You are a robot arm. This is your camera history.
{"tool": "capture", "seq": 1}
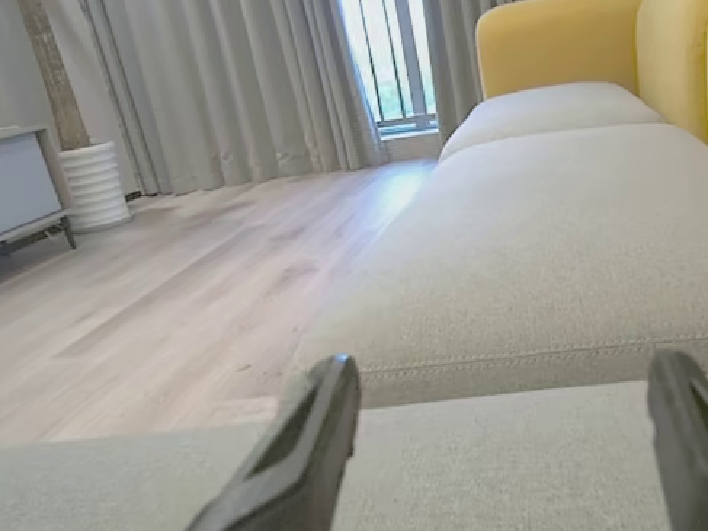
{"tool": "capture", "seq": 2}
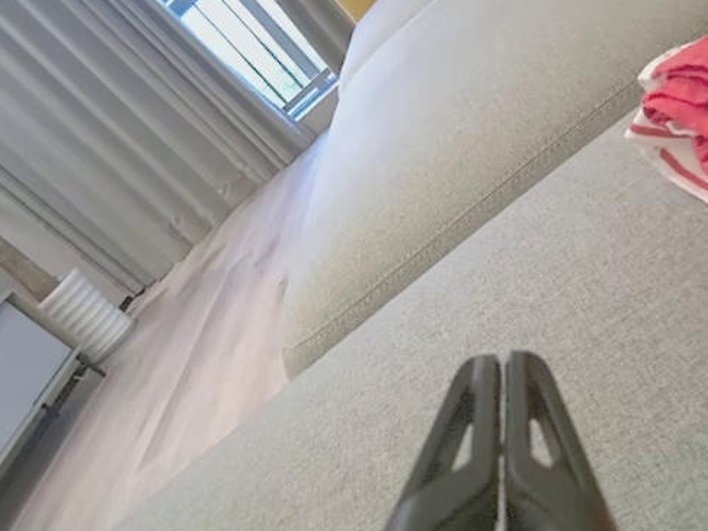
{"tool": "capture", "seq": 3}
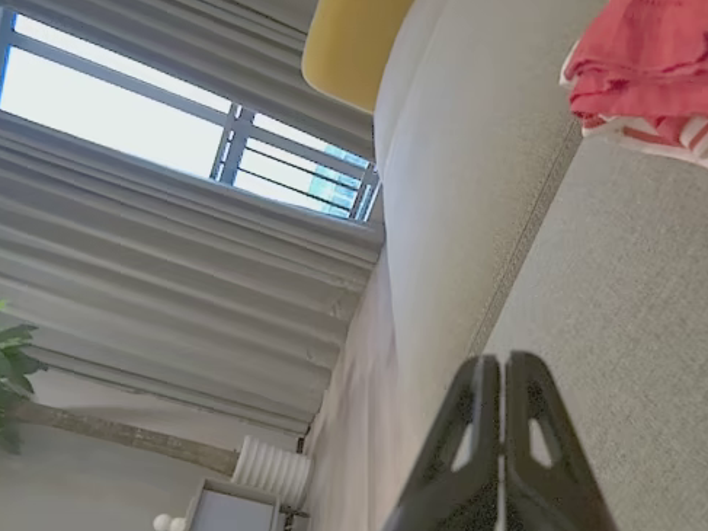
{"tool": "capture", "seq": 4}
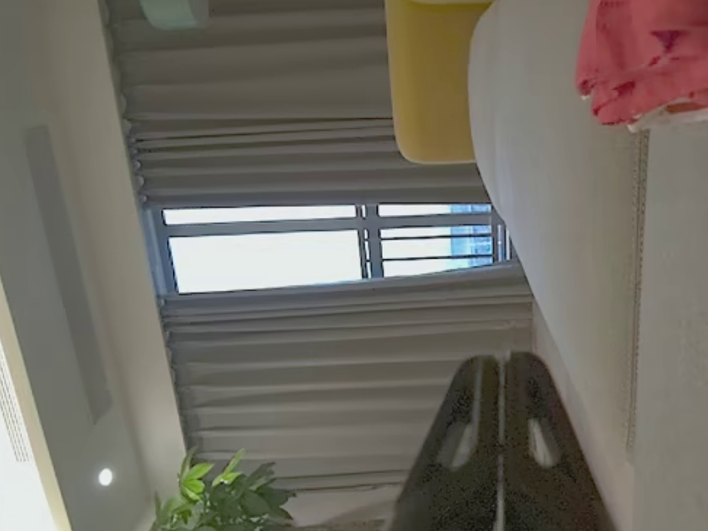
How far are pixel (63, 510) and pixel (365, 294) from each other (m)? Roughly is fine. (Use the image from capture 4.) About 1.8 metres apart.
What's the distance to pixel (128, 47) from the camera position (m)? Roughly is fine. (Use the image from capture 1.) I'd estimate 4.0 metres.
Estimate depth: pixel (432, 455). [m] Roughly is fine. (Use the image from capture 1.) Estimated at 0.4 metres.
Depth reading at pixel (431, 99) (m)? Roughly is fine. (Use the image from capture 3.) Looks like 1.2 metres.
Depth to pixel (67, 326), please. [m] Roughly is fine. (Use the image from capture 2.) Around 3.3 metres.
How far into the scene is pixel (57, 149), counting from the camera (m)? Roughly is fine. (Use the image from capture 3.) 3.8 metres or so.
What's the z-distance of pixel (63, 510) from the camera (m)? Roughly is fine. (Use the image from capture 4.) Roughly 3.5 metres.
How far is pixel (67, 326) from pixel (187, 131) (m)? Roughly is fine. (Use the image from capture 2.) Around 1.2 metres, point to point.
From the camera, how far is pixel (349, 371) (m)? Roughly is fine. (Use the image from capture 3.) 3.5 metres from the camera.
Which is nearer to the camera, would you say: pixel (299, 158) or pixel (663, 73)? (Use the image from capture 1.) Pixel (663, 73) is closer to the camera.
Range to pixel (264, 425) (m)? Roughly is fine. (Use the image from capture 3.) It's roughly 4.3 metres from the lens.
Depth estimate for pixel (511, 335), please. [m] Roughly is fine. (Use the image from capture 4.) Its depth is about 3.9 metres.
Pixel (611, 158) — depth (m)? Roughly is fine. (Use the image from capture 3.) Roughly 0.3 metres.
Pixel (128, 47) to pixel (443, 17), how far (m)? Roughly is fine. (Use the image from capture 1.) Around 1.6 metres.
